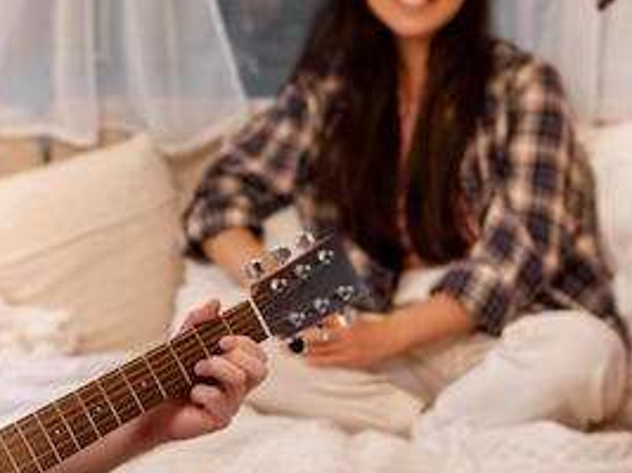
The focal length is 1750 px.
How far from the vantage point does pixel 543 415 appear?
8.97 feet

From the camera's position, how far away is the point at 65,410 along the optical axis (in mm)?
1700

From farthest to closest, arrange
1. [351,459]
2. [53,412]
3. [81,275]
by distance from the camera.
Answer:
[81,275], [351,459], [53,412]

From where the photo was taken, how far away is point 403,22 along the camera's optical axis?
2.92 meters

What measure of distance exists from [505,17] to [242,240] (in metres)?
0.68

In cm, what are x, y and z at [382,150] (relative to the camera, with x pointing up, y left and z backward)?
(14, -11, -293)

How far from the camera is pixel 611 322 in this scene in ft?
9.60

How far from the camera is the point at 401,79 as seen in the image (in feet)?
9.88

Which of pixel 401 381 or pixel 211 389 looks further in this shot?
pixel 401 381

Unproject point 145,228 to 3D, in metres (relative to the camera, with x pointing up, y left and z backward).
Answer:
(0.01, 0.31, -3.15)

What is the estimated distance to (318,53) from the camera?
305 centimetres

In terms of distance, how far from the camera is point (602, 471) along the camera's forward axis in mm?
2457

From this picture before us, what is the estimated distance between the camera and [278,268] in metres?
1.76

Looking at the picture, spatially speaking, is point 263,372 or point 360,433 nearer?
point 263,372

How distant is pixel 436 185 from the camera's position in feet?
9.48

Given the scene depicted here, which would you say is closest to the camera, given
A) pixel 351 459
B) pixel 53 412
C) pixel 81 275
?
pixel 53 412

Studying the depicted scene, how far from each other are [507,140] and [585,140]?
0.97ft

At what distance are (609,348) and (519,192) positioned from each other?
0.97 ft

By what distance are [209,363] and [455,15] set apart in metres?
1.37

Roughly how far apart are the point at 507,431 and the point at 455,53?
68 cm

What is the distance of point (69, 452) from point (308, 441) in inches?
34.9

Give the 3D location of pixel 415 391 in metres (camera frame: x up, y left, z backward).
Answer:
(-0.25, -0.16, -2.85)
